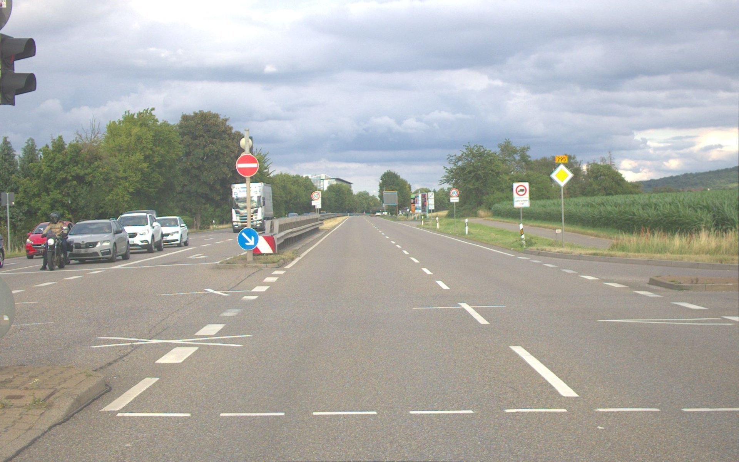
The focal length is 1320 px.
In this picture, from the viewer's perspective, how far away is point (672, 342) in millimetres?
15465

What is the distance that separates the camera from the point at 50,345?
1524cm

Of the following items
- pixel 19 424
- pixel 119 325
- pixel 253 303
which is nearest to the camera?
pixel 19 424

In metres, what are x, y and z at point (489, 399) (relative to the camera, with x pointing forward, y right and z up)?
(10.55, 0.98, -1.38)

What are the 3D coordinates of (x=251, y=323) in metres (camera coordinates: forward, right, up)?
(17.83, -1.57, -1.31)

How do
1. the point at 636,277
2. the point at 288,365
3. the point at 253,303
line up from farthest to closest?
the point at 636,277 → the point at 253,303 → the point at 288,365

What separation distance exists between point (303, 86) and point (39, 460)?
27331 millimetres

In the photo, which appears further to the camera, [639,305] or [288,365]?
[639,305]

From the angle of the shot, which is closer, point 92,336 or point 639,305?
point 92,336

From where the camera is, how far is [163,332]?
55.1 feet

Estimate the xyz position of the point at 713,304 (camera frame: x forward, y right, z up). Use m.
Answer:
(21.51, 5.66, -1.27)

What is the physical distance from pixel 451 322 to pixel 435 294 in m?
5.69

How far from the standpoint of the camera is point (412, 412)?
9923mm

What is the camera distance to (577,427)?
9243mm

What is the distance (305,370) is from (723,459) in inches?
208

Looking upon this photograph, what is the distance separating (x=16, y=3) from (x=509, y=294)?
14809 mm

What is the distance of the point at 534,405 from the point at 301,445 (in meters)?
2.56

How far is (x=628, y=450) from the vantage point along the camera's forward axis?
8.37m

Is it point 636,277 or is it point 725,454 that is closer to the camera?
point 725,454

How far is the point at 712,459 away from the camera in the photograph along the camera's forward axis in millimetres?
8112

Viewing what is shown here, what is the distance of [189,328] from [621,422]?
877 centimetres

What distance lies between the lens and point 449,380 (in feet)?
38.5

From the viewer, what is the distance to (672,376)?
12.2 meters
